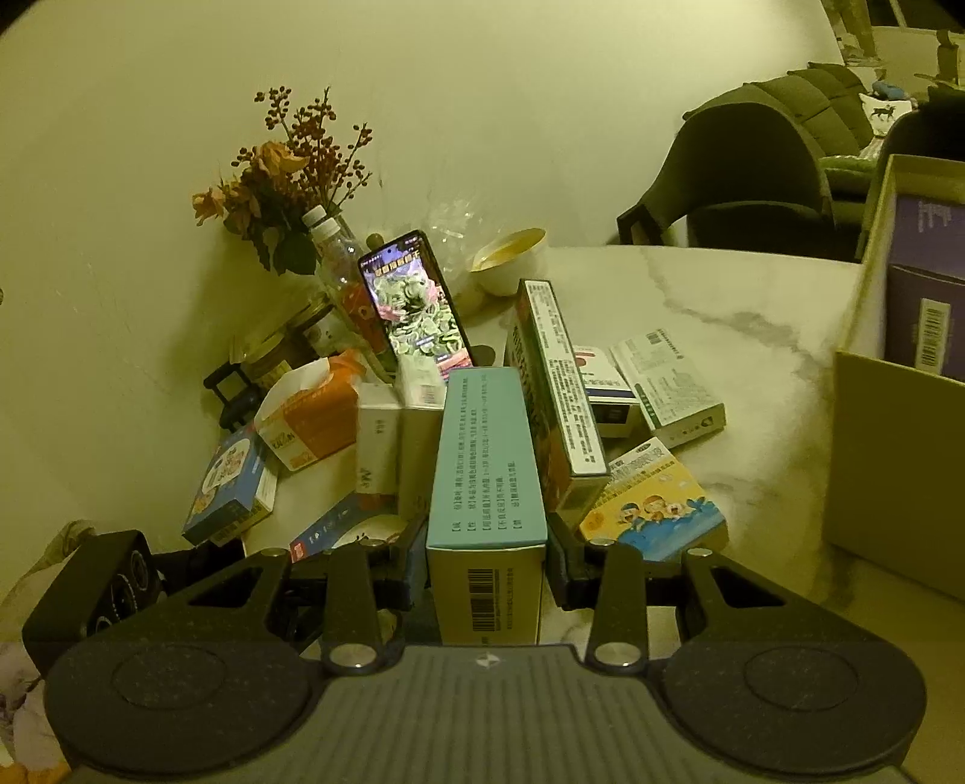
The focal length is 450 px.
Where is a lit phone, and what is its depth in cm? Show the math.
Location: (417, 302)
Edges: (382, 324), (451, 294)
Size in the image = √((451 − 382)² + (324 − 294)²) = 75 px
Physical size ≈ 7.4 cm
Depth = focal length × physical size ÷ size in the image = 450 × 7.4 ÷ 75 = 44.4 cm
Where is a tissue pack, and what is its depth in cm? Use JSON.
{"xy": [308, 417], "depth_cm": 44.7}
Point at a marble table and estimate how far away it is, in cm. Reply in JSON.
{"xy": [724, 290], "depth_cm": 37.7}
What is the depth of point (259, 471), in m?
0.456
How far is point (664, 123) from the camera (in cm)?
99.1
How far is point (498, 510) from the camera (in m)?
0.115
